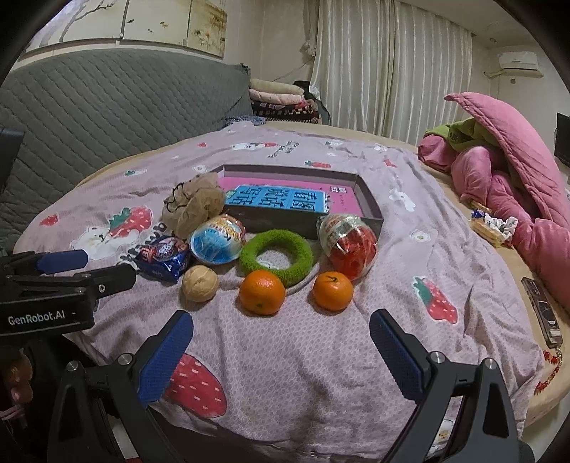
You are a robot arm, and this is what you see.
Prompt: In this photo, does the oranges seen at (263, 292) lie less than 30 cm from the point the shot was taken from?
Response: Yes

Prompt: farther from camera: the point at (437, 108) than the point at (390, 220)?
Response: Yes

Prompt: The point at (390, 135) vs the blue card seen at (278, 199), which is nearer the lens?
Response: The blue card seen at (278, 199)

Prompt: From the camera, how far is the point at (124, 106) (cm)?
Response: 56.9 cm

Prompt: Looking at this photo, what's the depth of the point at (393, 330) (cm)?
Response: 8.7 cm

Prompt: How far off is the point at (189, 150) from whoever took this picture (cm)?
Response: 67.9 cm

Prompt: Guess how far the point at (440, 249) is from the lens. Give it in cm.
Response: 26.5 cm

